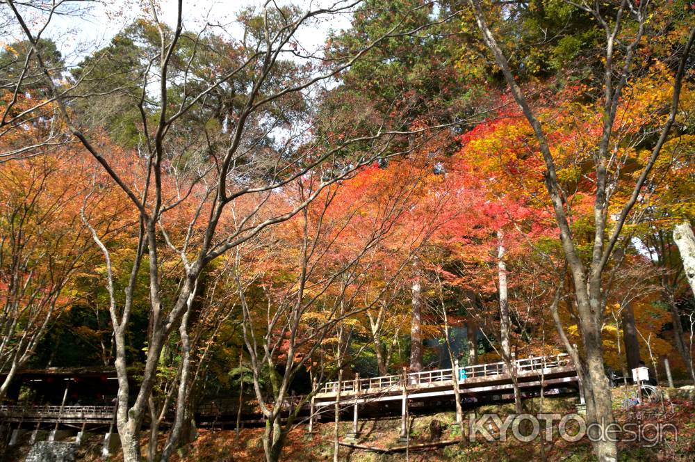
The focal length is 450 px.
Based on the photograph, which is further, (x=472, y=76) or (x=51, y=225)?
(x=472, y=76)

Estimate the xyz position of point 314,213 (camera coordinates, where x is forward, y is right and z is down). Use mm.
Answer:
(10000, -731, -377)

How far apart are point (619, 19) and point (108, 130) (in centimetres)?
1250

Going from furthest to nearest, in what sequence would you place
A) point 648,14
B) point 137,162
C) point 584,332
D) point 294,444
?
point 294,444
point 137,162
point 648,14
point 584,332

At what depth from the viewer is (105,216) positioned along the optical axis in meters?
10.1

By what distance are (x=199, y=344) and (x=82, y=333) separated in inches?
315

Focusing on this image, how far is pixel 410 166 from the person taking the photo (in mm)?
8125

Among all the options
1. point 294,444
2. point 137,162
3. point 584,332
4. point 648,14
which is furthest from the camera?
point 294,444

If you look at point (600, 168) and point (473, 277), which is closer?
point (600, 168)

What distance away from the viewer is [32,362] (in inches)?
770

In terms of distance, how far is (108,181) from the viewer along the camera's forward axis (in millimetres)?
10164

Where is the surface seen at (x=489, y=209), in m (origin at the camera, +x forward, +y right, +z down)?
(12.45, 3.92, -0.58)

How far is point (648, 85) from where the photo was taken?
770cm

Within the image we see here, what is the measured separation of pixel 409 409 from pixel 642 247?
9293 mm

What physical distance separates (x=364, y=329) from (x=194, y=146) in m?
9.62

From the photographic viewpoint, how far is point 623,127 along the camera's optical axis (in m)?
7.04

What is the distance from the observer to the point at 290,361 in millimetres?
4996

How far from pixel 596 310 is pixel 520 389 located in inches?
437

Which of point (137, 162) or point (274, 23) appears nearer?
point (274, 23)

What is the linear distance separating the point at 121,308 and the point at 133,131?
7444mm

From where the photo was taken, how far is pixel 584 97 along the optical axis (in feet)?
37.7

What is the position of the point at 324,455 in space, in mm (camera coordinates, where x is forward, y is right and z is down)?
(14258, -735, 7075)

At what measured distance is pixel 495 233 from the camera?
46.2 feet
